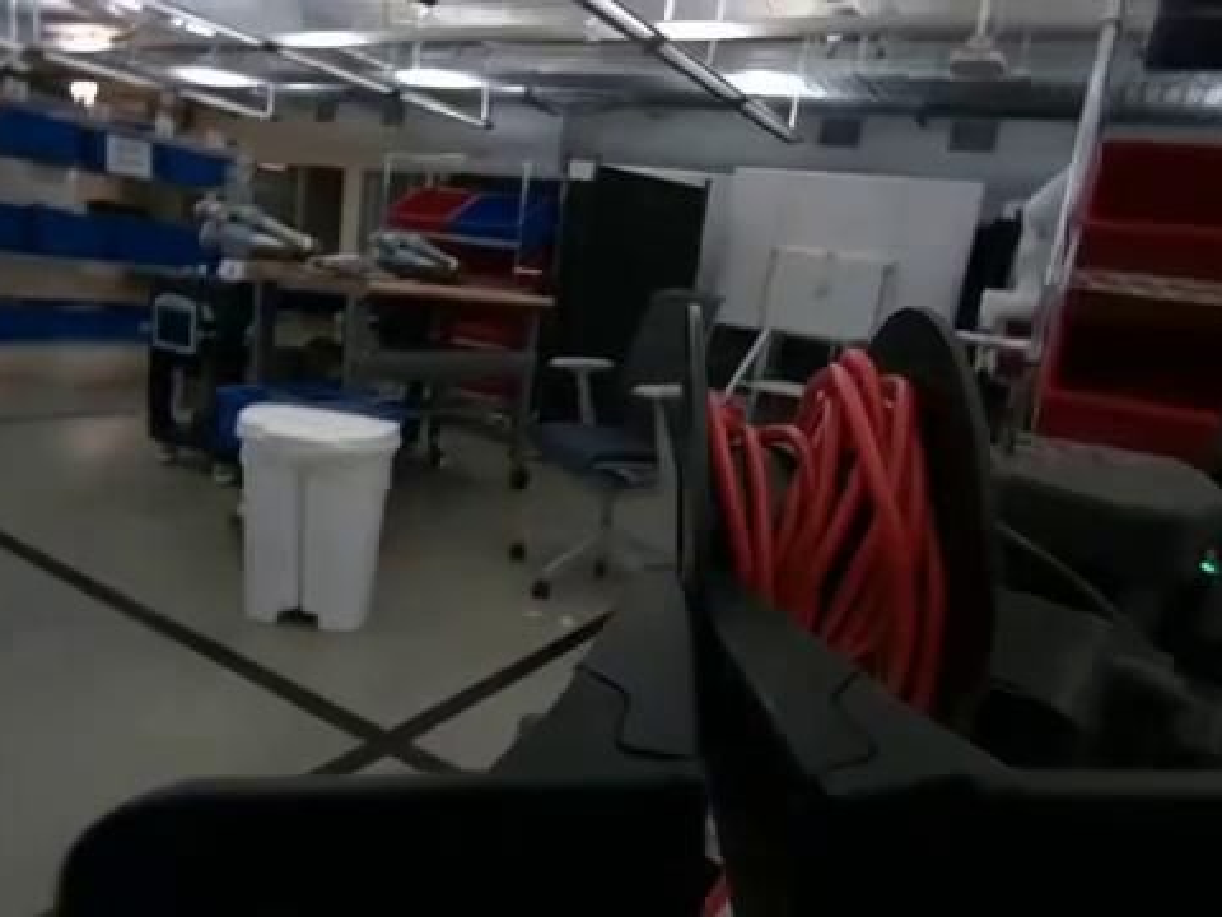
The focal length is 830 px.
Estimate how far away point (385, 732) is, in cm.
197.1
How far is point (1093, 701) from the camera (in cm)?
19.7
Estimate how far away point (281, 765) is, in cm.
179.7
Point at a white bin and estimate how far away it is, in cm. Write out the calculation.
Location: (314, 454)
Edge pixels: (246, 508), (380, 527)
Size in the image = √((380 − 246)² + (527 − 508)²) = 135 px
Actual size ≈ 37.8 cm
Depth = focal length × actual size ÷ size in the image = 830 × 37.8 ÷ 135 = 232.4 cm
